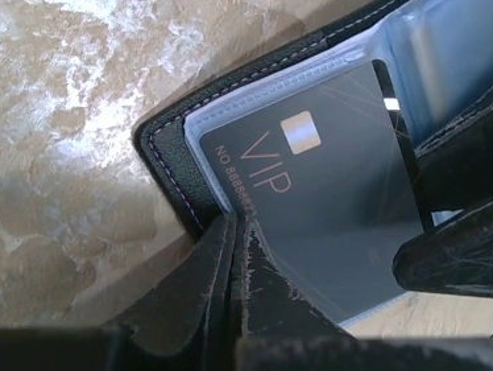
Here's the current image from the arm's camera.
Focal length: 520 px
Hey, the place where the dark credit card near x=318, y=163 is: how would the wallet near x=306, y=139 have to move to get there, in the camera's left/right, up/down and forward/back? [cm] -> 0.4 cm right, 0.7 cm down, 0.3 cm forward
In this gripper camera view, is the dark credit card too wide to fit between fingers that open to 2 cm? True or false? -> True
